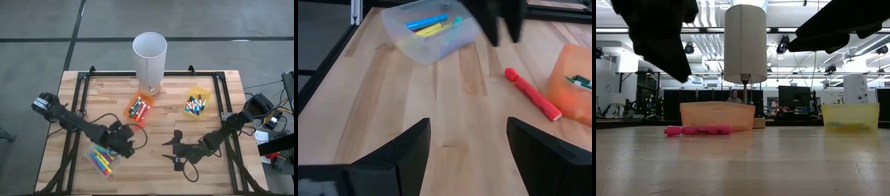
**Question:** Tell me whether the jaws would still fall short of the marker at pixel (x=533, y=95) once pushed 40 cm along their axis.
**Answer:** No

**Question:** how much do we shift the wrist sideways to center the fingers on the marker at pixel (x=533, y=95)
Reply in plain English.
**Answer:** Best guess: 11.8 cm to the right.

